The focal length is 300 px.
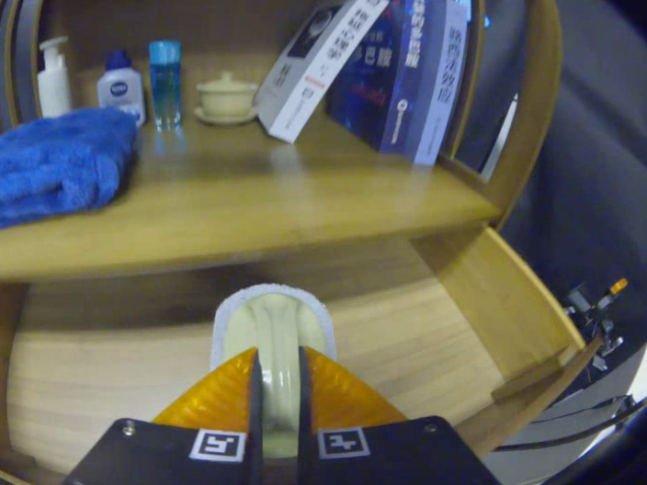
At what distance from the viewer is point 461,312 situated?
0.297 m

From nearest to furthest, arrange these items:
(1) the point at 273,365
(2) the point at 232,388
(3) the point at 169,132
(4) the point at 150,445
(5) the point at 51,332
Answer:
(4) the point at 150,445 → (2) the point at 232,388 → (1) the point at 273,365 → (5) the point at 51,332 → (3) the point at 169,132

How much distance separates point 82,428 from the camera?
0.413ft

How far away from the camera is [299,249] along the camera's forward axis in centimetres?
19.1

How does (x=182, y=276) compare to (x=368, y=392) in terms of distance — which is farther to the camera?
(x=182, y=276)

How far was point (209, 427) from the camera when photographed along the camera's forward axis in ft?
0.236

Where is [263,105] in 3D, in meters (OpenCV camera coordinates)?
(-0.073, -0.207, 0.351)

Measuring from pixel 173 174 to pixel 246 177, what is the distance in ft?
0.221

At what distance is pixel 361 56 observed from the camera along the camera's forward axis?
1.032 ft

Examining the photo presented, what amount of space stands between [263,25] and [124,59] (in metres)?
0.210

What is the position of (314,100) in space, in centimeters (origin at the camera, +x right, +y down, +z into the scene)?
(-0.5, -17.4, 29.0)

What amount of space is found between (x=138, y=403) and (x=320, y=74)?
1.261 feet

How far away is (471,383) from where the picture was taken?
0.229 meters

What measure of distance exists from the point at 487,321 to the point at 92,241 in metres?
0.348

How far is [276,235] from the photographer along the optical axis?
0.619 ft

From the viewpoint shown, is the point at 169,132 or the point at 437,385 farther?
the point at 169,132

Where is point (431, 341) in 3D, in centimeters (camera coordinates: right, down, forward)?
(10.6, 10.7, 26.2)

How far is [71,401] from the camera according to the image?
0.456ft

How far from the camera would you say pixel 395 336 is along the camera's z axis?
261 millimetres

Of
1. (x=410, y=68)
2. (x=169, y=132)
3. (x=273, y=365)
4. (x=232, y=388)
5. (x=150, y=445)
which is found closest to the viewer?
(x=150, y=445)

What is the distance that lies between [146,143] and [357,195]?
0.816 feet

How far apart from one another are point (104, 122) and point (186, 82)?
0.223 metres

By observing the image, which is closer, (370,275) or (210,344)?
(210,344)
